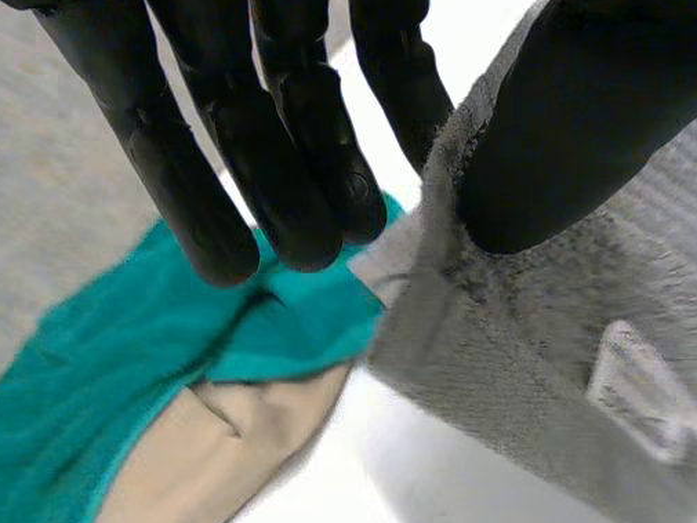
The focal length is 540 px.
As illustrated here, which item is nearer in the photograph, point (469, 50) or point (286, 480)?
point (286, 480)

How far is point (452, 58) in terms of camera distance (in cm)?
50.1

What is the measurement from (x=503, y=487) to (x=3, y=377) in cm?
40.5

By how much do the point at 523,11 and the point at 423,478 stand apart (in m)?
0.407

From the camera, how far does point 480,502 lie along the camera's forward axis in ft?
0.728

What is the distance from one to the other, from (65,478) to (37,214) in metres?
0.408

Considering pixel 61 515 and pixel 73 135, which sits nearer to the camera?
pixel 61 515

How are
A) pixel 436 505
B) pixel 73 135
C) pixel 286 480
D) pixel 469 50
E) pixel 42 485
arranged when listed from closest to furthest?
pixel 436 505
pixel 286 480
pixel 42 485
pixel 469 50
pixel 73 135

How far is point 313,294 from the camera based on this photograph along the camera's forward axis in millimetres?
353

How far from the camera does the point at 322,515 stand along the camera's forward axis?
0.266 metres

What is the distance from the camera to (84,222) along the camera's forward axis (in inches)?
26.78

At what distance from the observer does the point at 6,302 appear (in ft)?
2.186

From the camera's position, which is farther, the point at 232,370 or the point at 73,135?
the point at 73,135

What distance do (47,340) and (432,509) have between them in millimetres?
334

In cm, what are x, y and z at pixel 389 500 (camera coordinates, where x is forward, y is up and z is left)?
(24.8, -11.2, -1.9)

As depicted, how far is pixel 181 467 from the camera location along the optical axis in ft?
1.023

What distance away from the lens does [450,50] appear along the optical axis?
1.685ft

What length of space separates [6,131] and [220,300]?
16.18 inches

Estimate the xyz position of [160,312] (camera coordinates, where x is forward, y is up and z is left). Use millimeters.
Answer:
(395, -37, 135)

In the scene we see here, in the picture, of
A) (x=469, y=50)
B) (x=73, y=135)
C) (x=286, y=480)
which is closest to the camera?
(x=286, y=480)

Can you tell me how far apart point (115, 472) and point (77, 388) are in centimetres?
8.2

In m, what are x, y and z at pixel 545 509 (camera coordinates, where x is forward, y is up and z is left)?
(0.205, -0.097, -0.077)

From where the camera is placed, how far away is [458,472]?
0.237 m
